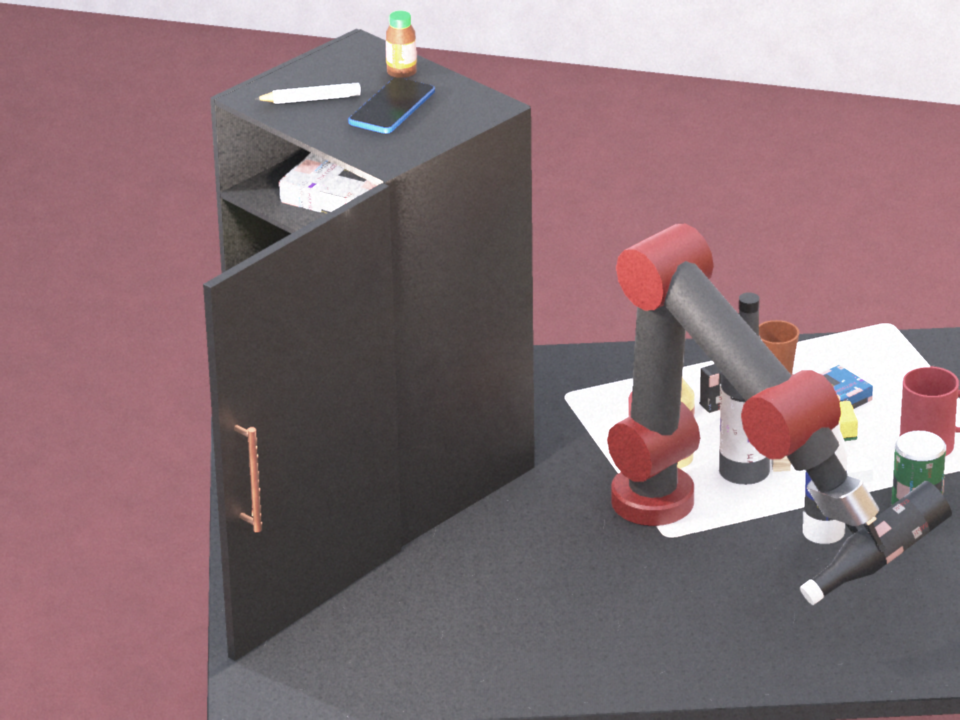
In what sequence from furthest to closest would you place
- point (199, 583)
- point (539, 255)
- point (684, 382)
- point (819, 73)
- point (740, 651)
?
1. point (819, 73)
2. point (539, 255)
3. point (199, 583)
4. point (684, 382)
5. point (740, 651)

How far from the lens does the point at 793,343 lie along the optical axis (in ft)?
18.09

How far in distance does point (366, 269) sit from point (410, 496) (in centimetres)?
43.0

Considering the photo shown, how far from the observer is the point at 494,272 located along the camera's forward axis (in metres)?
5.15

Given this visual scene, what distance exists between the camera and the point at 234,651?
5002mm

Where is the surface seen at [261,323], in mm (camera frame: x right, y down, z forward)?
(-289, -48, 4791)

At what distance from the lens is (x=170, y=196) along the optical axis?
24.681ft

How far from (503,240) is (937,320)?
2113 millimetres

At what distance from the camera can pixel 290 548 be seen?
197.51 inches

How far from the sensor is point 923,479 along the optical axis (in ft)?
17.17

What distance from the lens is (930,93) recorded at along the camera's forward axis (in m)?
7.80

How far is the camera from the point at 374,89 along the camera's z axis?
5.13 metres

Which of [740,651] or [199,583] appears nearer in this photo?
[740,651]

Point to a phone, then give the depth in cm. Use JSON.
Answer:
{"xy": [391, 105], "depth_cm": 506.9}

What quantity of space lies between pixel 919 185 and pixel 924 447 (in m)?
2.34

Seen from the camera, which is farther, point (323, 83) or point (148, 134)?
point (148, 134)

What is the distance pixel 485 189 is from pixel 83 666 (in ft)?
4.96

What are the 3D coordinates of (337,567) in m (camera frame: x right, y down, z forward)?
(-0.201, 0.293, 5.118)

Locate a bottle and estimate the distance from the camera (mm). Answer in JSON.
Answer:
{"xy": [891, 533], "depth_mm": 4952}
